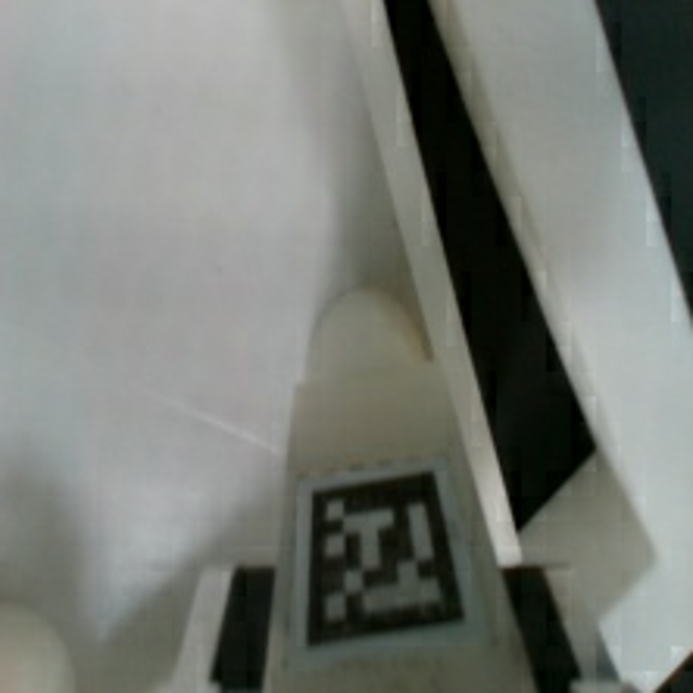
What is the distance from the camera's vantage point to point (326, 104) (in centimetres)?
11.4

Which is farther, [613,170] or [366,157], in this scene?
[366,157]

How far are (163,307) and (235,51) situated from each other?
0.04 meters

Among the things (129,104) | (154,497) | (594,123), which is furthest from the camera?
(154,497)

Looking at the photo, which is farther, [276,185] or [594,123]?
[276,185]

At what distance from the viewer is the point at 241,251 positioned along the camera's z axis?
0.12 metres

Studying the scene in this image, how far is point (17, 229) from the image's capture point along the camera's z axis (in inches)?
4.72

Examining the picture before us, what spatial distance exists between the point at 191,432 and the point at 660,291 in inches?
4.34

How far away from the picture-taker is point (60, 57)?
0.11m

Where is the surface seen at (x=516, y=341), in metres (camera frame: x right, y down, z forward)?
(0.043, -0.001, 0.125)

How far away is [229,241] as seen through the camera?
0.396 feet

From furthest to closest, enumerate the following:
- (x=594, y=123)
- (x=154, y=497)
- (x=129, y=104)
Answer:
(x=154, y=497)
(x=129, y=104)
(x=594, y=123)

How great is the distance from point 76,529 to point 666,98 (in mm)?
164

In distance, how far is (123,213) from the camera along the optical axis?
11.9 centimetres

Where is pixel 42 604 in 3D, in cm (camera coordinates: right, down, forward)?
(-8.8, 4.2, 14.4)

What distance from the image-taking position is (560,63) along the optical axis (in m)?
0.09

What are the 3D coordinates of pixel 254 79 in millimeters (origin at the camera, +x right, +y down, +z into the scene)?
(-21, -34, 112)

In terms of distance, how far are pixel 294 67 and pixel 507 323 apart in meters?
0.06

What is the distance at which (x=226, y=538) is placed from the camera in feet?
0.46

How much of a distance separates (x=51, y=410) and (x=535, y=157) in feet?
0.40

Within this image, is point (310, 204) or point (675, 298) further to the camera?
point (310, 204)

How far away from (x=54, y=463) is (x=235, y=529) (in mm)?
49

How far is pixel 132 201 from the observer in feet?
0.39
